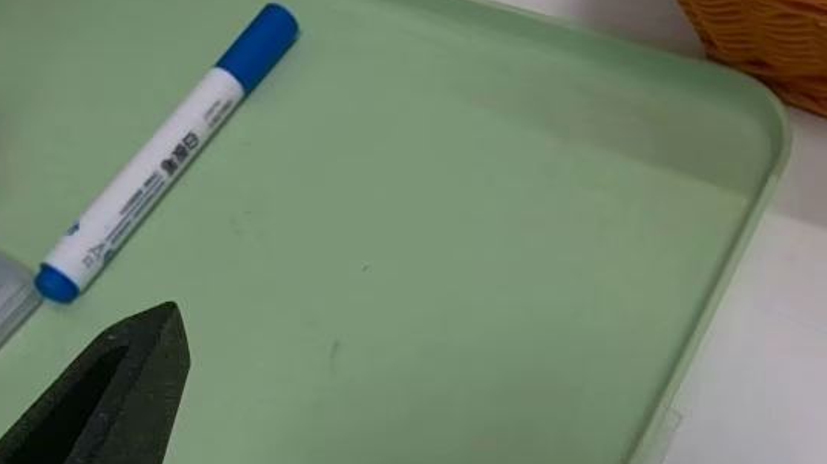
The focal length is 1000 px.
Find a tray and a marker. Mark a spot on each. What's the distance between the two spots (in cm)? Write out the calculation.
Tray: pixel (441, 242), depth ≈ 34.4 cm
Marker: pixel (147, 173), depth ≈ 35.7 cm
Difference in the image plane ≈ 11.0 cm
Depth difference = 35.7 - 34.4 = 1.3 cm
Straight-line distance = √(difference in the image plane² + depth difference²) = √(11.0² + 1.3²) = 11.1 cm
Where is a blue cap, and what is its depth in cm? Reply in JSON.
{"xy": [250, 58], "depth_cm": 38.0}
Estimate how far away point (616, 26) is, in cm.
38.8
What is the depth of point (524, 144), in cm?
36.1
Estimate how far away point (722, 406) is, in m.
0.30
